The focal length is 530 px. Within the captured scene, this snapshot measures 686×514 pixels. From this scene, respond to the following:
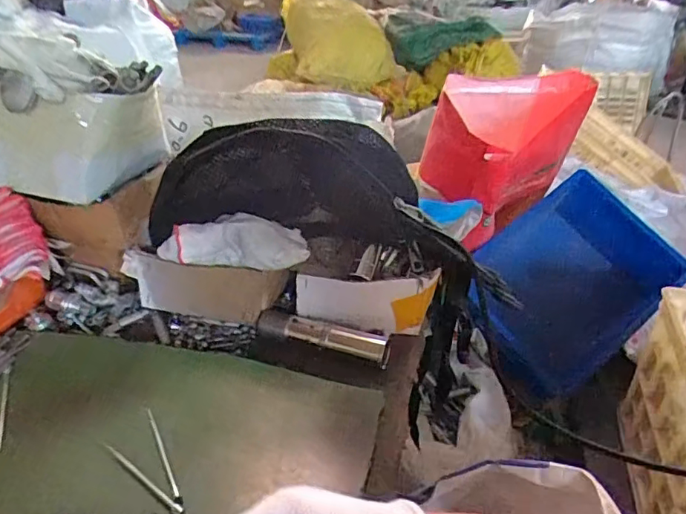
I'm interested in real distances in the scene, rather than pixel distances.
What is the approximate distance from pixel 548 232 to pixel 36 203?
3.033 ft

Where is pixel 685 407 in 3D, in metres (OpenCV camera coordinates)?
(0.456, 0.200, 0.705)

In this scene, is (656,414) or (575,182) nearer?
(656,414)

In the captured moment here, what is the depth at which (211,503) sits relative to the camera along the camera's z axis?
0.350 meters

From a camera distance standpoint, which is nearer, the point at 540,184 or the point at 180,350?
the point at 180,350

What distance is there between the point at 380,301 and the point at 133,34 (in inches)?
49.63

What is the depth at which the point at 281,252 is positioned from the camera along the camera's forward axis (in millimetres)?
459

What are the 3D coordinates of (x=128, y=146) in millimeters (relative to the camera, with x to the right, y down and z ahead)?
(-198, -102, 491)

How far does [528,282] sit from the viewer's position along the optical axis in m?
1.035

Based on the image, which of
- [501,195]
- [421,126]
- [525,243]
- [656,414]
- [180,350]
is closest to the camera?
[180,350]

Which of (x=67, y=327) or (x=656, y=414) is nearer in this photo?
(x=67, y=327)

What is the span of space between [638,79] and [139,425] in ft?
7.724

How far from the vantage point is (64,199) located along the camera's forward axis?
0.474 metres

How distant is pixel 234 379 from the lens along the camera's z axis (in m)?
0.439

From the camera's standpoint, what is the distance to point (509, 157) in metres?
0.858

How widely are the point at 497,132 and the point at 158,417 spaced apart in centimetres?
89.9

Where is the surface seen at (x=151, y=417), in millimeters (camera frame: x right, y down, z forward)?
(-147, 122, 405)

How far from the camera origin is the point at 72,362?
17.83 inches

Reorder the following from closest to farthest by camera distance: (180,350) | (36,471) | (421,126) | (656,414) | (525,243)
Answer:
(36,471)
(180,350)
(656,414)
(525,243)
(421,126)

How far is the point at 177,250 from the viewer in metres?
0.462

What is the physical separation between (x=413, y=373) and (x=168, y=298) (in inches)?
9.39

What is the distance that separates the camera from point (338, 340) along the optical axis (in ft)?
1.555

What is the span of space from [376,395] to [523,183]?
0.680 m
